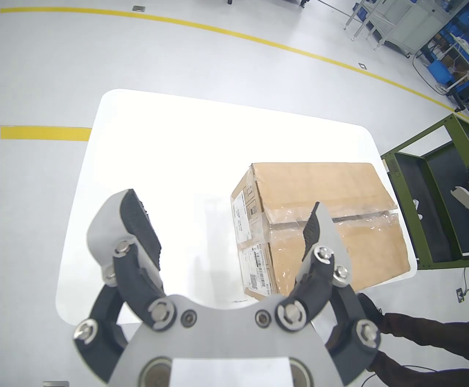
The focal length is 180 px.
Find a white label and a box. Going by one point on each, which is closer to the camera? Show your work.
White label: pixel (238, 206), depth ≈ 39.9 cm
Box: pixel (274, 199), depth ≈ 30.3 cm
Depths: 30.3 < 39.9
Closer: box
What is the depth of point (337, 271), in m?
0.08
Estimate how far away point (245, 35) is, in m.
1.82
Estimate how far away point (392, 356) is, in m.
1.03
